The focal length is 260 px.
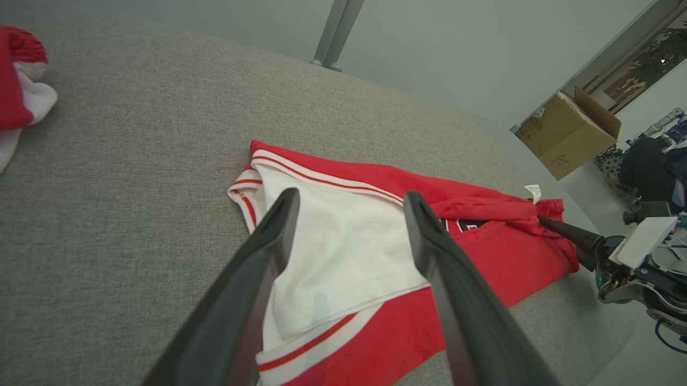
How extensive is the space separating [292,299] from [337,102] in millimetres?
238

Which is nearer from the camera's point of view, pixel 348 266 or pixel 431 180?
pixel 348 266

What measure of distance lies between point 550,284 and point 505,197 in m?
0.111

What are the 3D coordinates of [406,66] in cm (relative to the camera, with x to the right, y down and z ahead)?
(17.7, -33.5, 73.5)

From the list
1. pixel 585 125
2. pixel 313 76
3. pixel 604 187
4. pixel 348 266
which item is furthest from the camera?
pixel 604 187

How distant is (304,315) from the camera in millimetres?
148

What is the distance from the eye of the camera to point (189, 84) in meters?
0.228

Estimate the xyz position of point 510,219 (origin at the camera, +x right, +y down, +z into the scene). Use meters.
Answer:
(0.197, 0.039, 0.304)

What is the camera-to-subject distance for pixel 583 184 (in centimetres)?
181.7

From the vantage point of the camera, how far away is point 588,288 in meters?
0.330

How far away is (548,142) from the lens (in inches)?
40.34

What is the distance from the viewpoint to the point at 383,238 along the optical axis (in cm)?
20.6

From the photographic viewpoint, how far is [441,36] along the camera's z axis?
0.688 metres

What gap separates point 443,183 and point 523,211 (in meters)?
0.114

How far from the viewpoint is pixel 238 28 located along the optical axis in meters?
0.554

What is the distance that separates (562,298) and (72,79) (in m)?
0.506

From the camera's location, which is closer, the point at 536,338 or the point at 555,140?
the point at 536,338
